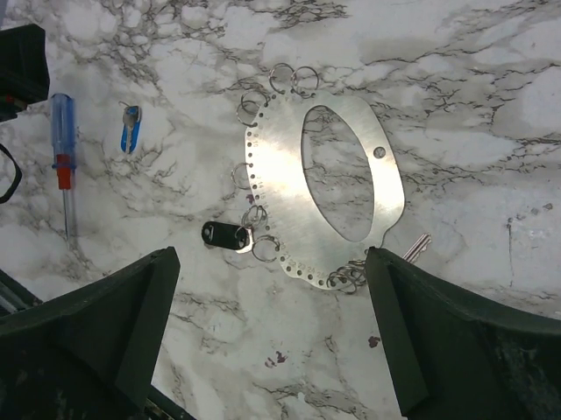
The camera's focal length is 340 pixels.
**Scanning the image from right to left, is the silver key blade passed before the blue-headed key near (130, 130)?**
yes

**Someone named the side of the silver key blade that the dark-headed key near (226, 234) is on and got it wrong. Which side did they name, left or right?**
right

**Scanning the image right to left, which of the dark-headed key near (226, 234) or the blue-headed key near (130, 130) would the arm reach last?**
the blue-headed key

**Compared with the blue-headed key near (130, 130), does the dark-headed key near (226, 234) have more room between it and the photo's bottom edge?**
no

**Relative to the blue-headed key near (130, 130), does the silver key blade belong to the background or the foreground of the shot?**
the foreground

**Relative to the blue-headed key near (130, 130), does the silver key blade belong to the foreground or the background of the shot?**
the foreground

